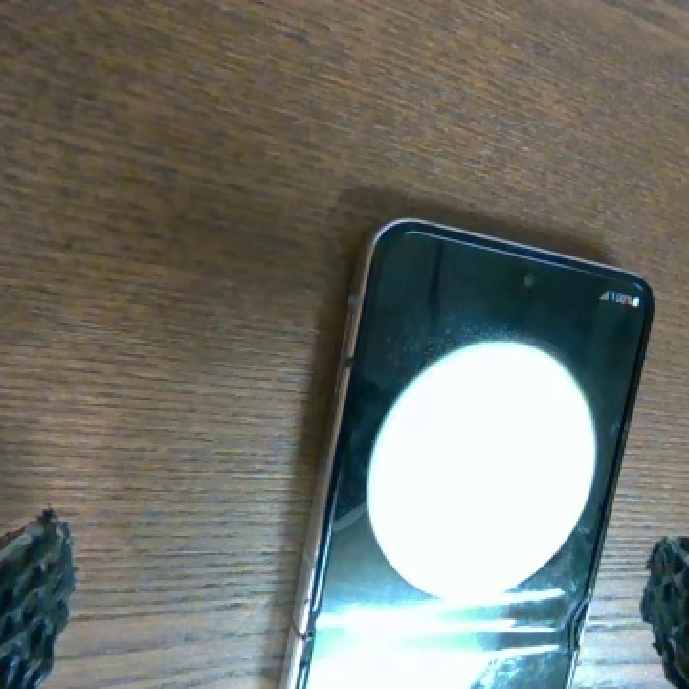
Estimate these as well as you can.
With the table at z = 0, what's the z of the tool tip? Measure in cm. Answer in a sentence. The fingertips are 3.2 centimeters off the table.
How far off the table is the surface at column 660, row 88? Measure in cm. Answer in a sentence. The surface at column 660, row 88 is 0.0 centimeters above the table.
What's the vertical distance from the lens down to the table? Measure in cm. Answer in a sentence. The lens's height over the table is 11.5 centimeters.
